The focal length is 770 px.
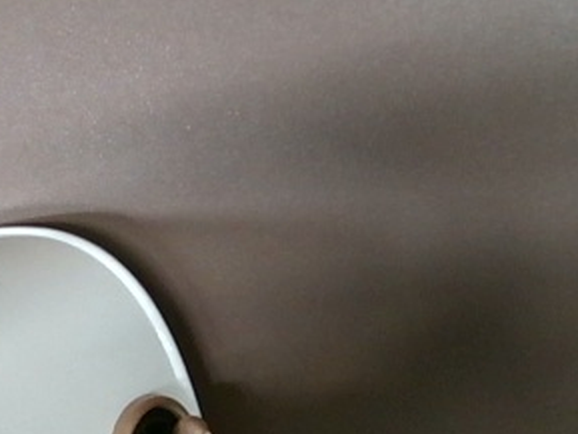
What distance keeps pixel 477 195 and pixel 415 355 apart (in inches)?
1.77

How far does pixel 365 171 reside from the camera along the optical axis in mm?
203

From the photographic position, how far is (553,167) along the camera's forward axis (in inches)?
7.37

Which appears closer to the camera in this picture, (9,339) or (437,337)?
(9,339)

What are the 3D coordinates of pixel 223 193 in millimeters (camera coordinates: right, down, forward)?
(-19, -6, 218)

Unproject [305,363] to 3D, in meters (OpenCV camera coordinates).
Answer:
(0.004, 0.042, 0.220)

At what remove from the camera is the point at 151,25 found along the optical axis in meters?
0.22

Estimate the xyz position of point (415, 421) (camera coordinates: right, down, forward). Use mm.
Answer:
(34, 56, 212)

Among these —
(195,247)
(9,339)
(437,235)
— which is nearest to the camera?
(9,339)

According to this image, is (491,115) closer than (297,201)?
Yes

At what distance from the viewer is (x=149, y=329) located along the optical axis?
0.688ft

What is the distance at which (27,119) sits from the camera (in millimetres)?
237

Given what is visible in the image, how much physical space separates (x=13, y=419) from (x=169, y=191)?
87mm

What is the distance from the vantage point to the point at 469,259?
0.649 feet

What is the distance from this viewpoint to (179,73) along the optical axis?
216 millimetres

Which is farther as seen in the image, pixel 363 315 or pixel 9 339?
pixel 363 315

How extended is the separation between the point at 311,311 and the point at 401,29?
76 mm

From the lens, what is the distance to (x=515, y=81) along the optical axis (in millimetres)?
187

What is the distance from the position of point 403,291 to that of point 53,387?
0.304ft

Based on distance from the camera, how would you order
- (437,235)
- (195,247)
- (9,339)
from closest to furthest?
(9,339) < (437,235) < (195,247)

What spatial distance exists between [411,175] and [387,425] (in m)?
0.07

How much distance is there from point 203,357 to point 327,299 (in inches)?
1.79

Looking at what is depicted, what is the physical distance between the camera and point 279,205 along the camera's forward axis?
0.698ft
